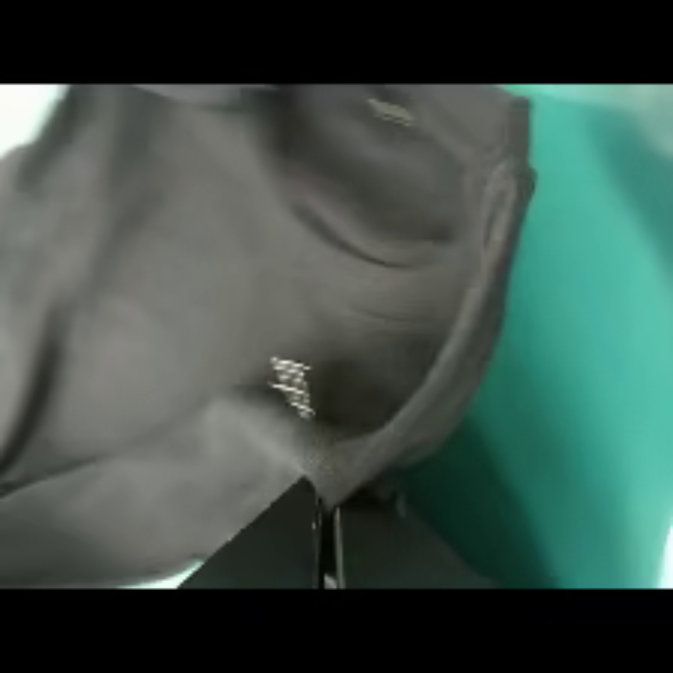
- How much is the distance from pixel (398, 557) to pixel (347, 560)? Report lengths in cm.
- Close to 1 cm.
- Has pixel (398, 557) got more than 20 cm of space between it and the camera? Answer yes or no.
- No.
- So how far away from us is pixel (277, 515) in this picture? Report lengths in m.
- Looks like 0.14 m.
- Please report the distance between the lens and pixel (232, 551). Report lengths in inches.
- It's roughly 5 in from the lens.
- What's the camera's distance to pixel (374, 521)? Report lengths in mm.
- About 131 mm from the camera.
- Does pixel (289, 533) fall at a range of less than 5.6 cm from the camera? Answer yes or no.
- No.
